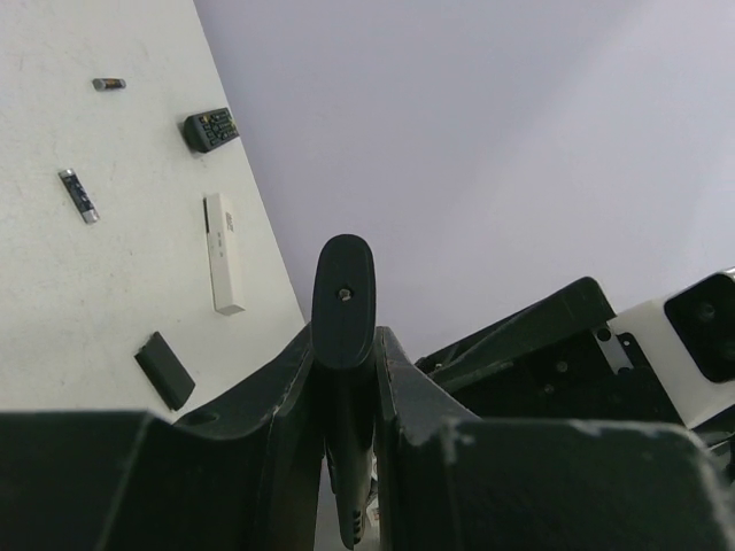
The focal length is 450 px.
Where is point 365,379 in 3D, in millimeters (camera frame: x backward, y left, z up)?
(-96, 0, -21)

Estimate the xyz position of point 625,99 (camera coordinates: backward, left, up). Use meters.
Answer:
(-0.738, -0.430, 0.300)

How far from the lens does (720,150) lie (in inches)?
29.30

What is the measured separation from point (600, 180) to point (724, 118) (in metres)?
0.214

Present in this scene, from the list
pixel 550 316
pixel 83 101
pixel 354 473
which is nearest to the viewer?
pixel 354 473

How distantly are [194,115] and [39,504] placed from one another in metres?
0.594

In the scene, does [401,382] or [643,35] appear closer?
[401,382]

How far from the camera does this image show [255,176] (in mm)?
807

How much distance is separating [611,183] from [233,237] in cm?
63.0

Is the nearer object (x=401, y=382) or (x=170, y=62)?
(x=401, y=382)

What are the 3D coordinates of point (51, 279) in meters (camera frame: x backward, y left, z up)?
(-0.305, 0.215, 0.001)

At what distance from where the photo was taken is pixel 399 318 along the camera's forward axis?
2.745 ft

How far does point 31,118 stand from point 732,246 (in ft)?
3.243

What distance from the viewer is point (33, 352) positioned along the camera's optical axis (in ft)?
0.907

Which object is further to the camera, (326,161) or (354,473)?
(326,161)

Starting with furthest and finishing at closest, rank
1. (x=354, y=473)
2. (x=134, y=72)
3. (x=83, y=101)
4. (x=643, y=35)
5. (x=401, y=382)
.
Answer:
(x=643, y=35), (x=134, y=72), (x=83, y=101), (x=354, y=473), (x=401, y=382)

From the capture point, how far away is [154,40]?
555 mm

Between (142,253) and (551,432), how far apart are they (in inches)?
17.28

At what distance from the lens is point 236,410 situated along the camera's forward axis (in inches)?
3.03

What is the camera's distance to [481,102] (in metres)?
0.756

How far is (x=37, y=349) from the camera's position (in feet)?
0.917

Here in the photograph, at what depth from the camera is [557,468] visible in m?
0.032

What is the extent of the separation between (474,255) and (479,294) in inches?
2.83
